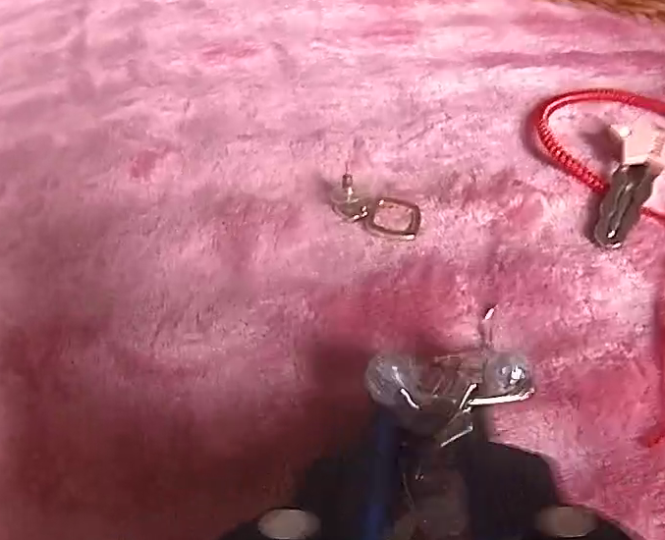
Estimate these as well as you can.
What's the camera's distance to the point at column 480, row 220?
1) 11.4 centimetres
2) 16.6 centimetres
2
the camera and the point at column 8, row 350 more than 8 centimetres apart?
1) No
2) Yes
2
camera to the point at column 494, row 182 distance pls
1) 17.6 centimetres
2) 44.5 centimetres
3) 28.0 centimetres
1
